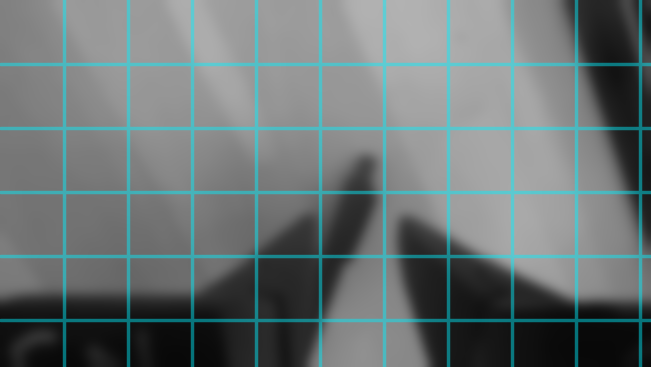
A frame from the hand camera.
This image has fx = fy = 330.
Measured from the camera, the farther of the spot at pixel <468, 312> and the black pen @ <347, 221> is the black pen @ <347, 221>.
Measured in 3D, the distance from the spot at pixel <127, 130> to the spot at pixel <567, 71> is 19.6 cm.
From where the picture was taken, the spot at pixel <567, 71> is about 15.9 cm away.
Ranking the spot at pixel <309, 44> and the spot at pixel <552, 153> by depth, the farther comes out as the spot at pixel <552, 153>.
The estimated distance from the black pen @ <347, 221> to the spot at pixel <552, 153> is 11.0 cm.
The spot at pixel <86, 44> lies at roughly 11.3 cm from the camera.
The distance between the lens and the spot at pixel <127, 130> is 11.7 cm.
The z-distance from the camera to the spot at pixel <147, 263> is 12.1 cm.
